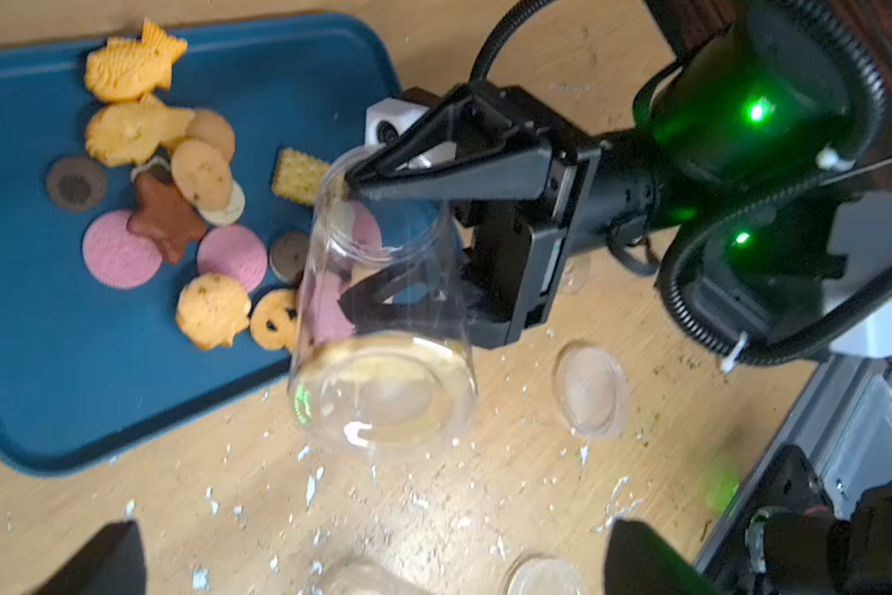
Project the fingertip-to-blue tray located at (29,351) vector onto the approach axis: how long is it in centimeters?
17.4 cm
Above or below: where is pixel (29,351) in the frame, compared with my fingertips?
above
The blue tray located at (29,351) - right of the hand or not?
no
